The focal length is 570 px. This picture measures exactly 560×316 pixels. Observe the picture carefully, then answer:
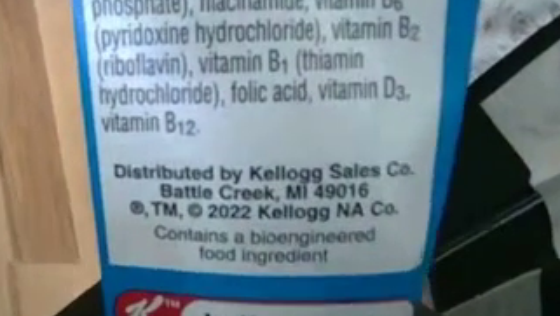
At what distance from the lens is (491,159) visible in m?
2.387

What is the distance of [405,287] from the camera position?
0.218 ft

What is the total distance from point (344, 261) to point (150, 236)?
0.072 ft

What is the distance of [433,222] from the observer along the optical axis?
65mm

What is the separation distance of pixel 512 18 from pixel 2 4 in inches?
86.96

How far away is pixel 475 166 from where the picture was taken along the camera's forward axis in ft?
7.976

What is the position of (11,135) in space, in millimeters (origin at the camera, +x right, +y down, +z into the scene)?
(-164, -14, 326)

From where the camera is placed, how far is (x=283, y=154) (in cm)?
6.2

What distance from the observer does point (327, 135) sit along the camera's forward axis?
0.203 feet

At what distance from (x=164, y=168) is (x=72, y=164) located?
0.309 metres

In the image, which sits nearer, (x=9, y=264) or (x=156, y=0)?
(x=156, y=0)

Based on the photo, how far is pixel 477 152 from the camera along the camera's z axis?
7.999 ft

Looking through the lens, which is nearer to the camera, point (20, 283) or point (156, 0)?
point (156, 0)

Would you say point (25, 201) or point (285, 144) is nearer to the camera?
point (285, 144)

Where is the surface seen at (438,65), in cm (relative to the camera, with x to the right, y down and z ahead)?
(1.6, -0.9, 6.2)

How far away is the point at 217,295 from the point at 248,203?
0.039 ft

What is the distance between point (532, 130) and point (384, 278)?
2.346 meters

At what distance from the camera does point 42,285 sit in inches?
11.10

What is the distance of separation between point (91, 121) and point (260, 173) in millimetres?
20

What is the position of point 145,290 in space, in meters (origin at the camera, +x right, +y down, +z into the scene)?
(-0.016, 0.016, 0.065)

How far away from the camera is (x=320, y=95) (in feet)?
0.200
